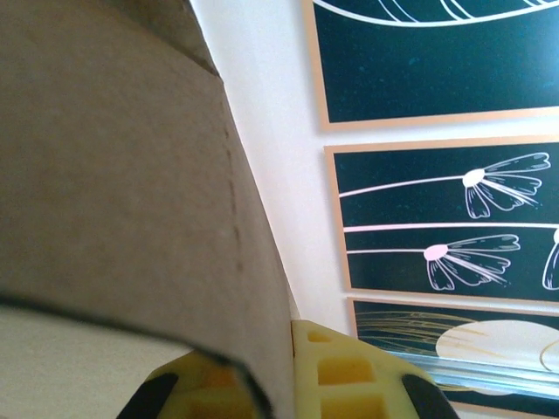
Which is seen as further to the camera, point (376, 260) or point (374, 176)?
point (376, 260)

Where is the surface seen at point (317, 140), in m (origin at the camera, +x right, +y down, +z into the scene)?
(0.049, -0.088, 0.424)

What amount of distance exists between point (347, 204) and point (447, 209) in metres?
0.13

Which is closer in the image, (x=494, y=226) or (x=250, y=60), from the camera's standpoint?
(x=250, y=60)

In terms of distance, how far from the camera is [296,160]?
45.2 cm

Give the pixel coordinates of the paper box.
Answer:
(114, 157)

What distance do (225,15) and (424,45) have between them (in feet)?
0.64

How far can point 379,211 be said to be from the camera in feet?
1.60

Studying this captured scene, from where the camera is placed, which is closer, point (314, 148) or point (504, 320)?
point (314, 148)

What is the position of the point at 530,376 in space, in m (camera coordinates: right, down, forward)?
(0.526, 0.344, 0.712)

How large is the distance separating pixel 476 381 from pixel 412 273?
36.8cm

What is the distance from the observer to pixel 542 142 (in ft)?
1.20

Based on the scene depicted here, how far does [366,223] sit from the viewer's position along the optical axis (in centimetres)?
51.0

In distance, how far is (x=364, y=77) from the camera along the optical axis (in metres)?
0.36

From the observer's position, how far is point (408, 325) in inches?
27.17

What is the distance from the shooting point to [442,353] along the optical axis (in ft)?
2.44

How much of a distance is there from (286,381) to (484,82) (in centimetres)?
37.4

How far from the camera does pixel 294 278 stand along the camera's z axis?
2.139 feet
